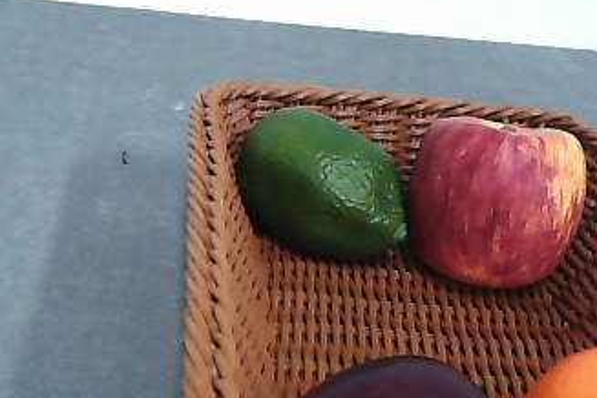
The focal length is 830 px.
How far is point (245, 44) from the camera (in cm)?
66.1
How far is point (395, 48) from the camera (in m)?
0.690
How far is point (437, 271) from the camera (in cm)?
35.8
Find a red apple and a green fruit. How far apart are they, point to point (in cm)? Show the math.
Red apple: at (495, 188), depth ≈ 32.7 cm
Green fruit: at (318, 183), depth ≈ 34.9 cm
Difference in the image plane ≈ 6.7 cm
Depth difference = 34.9 - 32.7 = 2.2 cm
Straight-line distance = √(difference in the image plane² + depth difference²) = √(6.7² + 2.2²) = 7.1 cm
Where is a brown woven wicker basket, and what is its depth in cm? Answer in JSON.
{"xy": [276, 320], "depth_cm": 33.3}
